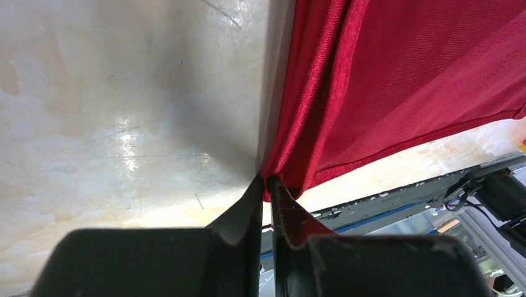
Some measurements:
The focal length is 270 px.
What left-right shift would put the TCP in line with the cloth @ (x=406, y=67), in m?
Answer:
Right: 0.063 metres
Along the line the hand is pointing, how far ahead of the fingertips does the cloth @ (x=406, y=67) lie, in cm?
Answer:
2.5 centimetres
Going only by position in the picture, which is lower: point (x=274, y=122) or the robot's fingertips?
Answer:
The robot's fingertips
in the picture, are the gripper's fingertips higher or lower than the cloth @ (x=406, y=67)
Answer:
Lower
